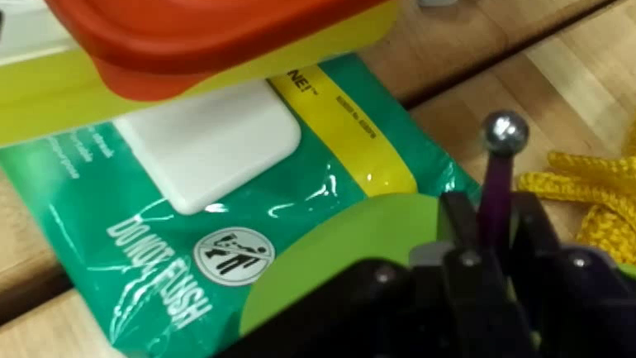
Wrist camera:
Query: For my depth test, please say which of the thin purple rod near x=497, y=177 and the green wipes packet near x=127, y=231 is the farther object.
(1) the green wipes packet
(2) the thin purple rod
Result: 1
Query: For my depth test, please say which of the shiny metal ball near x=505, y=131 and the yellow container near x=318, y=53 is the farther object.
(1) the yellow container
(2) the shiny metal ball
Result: 1
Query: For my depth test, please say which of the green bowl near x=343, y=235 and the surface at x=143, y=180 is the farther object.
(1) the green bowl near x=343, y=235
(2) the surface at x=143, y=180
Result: 2
